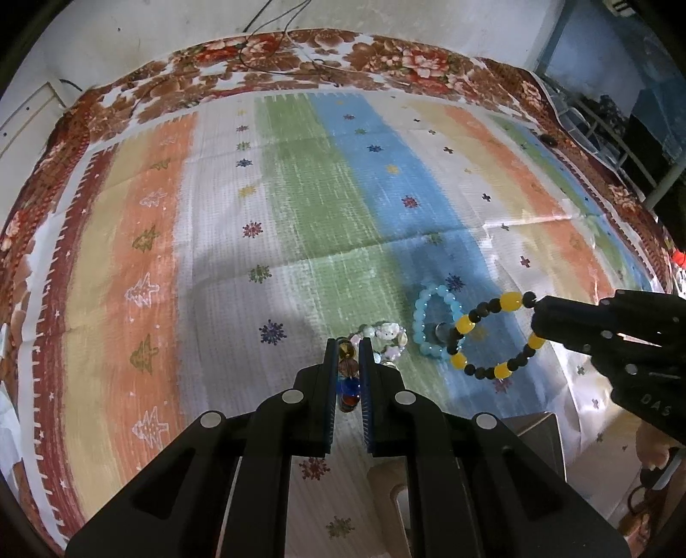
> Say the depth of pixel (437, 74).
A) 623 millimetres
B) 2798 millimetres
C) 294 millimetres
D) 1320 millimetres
A
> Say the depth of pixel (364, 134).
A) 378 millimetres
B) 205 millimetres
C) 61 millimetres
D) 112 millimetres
A
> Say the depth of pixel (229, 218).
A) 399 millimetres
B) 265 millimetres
B
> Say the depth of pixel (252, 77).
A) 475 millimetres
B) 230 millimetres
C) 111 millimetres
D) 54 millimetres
A
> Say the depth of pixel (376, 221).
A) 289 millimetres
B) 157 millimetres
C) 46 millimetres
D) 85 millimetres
A
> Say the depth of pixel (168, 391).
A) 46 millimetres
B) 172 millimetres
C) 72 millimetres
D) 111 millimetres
B
